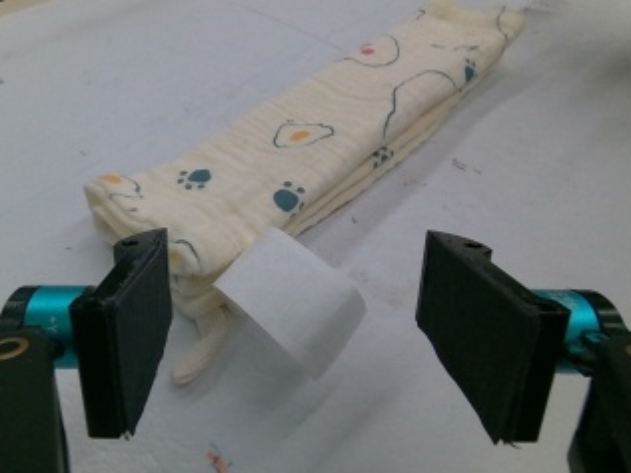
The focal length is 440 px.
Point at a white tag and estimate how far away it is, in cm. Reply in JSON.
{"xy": [278, 284], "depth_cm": 13.9}
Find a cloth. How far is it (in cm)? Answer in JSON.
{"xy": [296, 158], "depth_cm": 19.1}
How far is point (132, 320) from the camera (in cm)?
7.8
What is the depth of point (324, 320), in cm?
13.5
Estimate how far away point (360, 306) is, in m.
0.141
